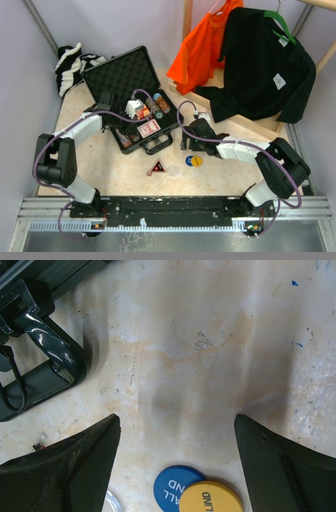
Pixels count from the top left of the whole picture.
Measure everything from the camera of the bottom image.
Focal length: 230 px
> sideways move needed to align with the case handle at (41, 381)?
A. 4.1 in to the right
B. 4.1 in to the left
B
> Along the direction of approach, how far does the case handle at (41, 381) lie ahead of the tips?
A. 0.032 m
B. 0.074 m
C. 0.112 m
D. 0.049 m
A
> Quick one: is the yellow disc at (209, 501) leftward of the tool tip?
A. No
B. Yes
A
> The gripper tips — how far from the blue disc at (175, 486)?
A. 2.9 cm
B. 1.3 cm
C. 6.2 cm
C
